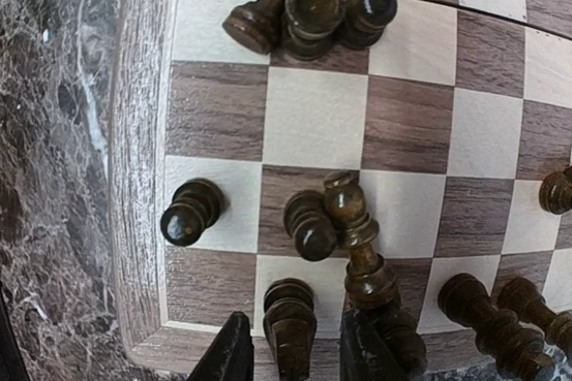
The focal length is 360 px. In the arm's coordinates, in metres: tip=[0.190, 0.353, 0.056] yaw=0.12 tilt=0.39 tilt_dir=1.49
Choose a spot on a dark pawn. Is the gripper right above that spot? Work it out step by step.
Dark pawn: at (203, 211)
Going straight down, the gripper lands at: (296, 327)
Offset right in the picture ≈ -0.024 m
Offset up in the picture ≈ 0.035 m
Picture right, in the arm's axes = (cos(yaw), sin(yaw)) = (cos(0.12), sin(0.12)) = (0.993, 0.120)
Picture up, in the arm's axes = (-sin(yaw), cos(yaw)) = (-0.120, 0.993)
Move = offset right × picture right + offset up × picture up = -0.024 × (0.993, 0.120) + 0.035 × (-0.120, 0.993) = (-0.028, 0.032) m
Target = tip + move = (0.190, 0.353) + (-0.028, 0.032) = (0.162, 0.385) m
Length of the move = √((-0.028)² + 0.032²) = 0.043 m
Lined up (within 0.02 m)? 0.043 ≥ 0.02, so no
